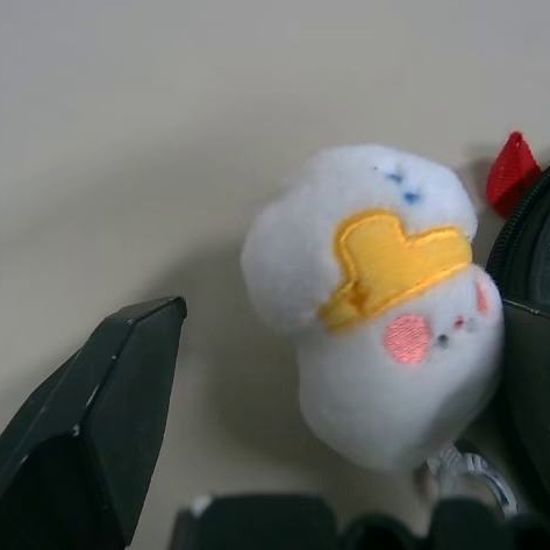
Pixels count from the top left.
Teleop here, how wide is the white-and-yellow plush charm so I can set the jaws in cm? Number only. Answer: 3.8
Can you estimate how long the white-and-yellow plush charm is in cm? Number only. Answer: 6.2
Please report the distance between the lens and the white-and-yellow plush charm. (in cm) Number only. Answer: 8.1
